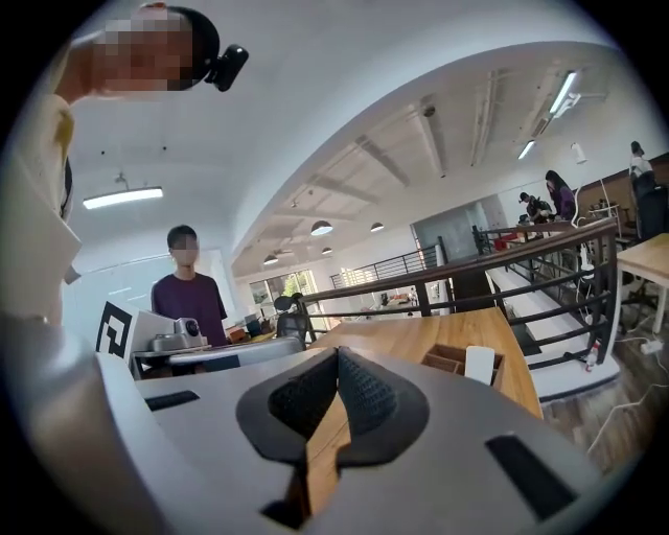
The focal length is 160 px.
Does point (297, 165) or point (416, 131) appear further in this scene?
point (416, 131)

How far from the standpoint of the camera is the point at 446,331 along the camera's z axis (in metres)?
0.61

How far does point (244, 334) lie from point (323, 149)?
2033mm

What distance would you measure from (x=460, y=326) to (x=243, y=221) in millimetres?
3240

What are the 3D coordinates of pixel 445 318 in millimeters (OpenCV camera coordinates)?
(585, 267, 728)

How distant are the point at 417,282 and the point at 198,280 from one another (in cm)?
150.8

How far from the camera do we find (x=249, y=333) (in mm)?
1569

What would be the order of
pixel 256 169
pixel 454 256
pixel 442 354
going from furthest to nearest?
pixel 454 256 > pixel 256 169 > pixel 442 354

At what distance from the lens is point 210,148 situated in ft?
6.68

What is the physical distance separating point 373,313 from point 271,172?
2079mm

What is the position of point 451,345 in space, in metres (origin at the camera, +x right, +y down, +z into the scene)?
(0.457, 0.308, 0.513)

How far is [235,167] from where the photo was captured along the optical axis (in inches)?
103.54

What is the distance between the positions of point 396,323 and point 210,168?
4.12 metres

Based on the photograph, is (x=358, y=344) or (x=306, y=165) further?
(x=306, y=165)

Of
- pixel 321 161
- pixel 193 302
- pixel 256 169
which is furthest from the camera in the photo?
pixel 256 169

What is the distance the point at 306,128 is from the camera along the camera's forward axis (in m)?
1.30

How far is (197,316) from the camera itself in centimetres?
80.6

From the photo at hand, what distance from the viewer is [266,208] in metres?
2.01

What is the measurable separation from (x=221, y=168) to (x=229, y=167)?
0.18 m

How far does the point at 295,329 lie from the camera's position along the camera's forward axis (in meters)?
1.21

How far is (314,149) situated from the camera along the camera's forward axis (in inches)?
49.95

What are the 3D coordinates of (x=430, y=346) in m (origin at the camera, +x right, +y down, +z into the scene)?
(0.395, 0.330, 0.570)

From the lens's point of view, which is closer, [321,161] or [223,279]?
[321,161]
